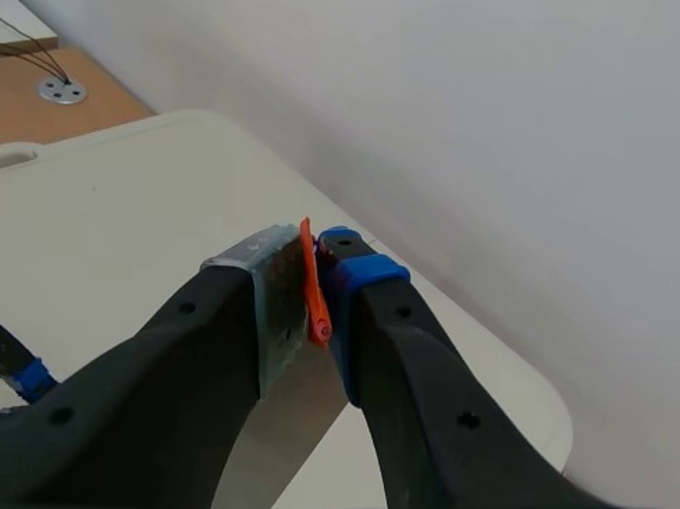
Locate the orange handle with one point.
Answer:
(312, 285)

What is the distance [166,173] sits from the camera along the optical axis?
553 mm

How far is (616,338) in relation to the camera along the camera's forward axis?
0.622 meters

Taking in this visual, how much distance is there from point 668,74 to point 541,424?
1.129ft

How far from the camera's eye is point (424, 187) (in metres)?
0.696

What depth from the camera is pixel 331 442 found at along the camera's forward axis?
41.4cm

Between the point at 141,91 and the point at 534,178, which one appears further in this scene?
the point at 141,91

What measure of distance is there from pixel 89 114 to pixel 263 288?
3.047 feet

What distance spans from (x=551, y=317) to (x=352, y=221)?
0.917ft

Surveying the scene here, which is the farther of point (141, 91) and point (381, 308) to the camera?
point (141, 91)

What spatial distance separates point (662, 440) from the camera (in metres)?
0.644

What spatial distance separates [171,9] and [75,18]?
27.9 centimetres

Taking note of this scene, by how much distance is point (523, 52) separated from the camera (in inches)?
21.65

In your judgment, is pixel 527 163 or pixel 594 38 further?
pixel 527 163

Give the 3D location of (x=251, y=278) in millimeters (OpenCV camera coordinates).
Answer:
(-17, 4, 103)

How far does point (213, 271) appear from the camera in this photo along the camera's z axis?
103mm

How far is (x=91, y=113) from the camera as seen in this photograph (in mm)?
914

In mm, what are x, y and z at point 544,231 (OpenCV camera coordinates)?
(237, -27, 621)
